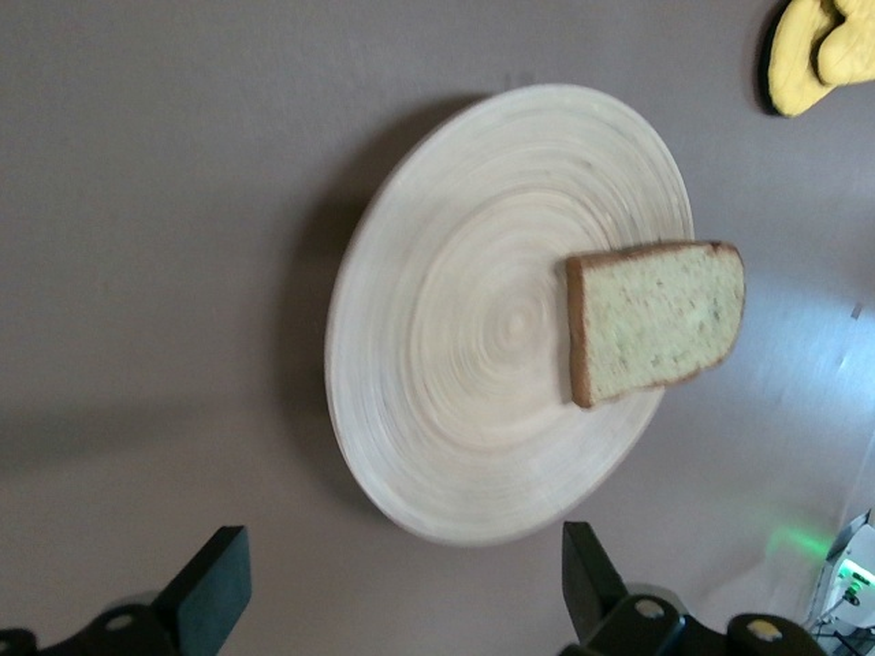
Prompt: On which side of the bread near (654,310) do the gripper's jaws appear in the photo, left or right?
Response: Left.

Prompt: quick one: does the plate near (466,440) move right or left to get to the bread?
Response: Right.

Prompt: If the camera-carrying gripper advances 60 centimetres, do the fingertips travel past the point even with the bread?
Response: Yes.

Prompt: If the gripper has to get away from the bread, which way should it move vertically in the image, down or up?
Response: Down.

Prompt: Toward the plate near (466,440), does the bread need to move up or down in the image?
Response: Down.

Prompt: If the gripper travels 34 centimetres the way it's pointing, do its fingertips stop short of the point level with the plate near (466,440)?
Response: No.

